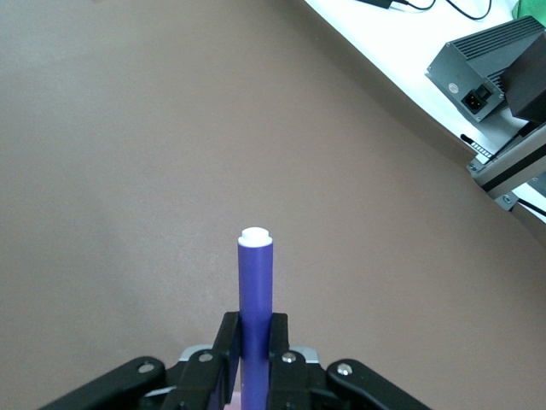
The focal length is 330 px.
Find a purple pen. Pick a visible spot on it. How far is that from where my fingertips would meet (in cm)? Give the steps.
Where the fingertips would meet: at (254, 333), depth ≈ 16.4 cm
Purple pen: at (254, 241), depth ≈ 13.9 cm
Forward = object depth - fingertip depth = 13.9 - 16.4 = -2.5 cm
Right of the fingertips ≈ 0.2 cm
Down from the fingertips ≈ -4.9 cm
Distance = √(forward² + right² + down²) = √((-2.5)² + 0.2² + (-4.9)²) = 5.5 cm
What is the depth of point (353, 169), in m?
0.392
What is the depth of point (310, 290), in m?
0.314
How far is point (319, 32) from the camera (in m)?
0.497
